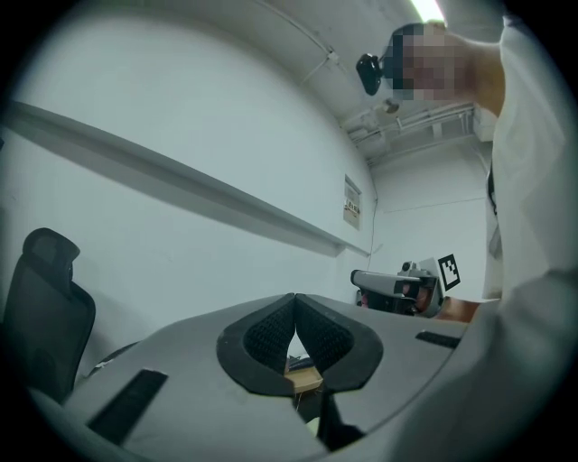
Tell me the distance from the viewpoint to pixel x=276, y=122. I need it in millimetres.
about 822 millimetres
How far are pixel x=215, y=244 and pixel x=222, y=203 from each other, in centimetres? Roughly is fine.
about 23 centimetres
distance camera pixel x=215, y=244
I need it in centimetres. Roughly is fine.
about 68 centimetres
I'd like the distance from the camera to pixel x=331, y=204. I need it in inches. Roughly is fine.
about 45 inches
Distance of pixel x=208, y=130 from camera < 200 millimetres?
no
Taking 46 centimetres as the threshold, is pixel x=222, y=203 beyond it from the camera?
yes
